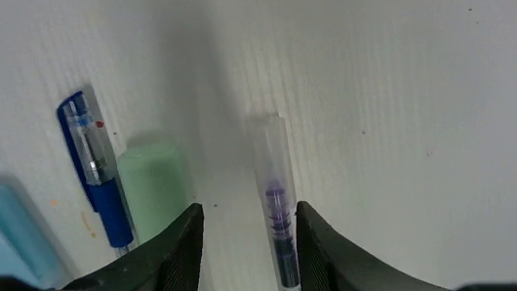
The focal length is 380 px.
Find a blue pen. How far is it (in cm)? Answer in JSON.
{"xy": [84, 141], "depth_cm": 14.5}
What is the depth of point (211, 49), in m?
0.145
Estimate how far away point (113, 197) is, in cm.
15.3
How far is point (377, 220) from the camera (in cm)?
18.8
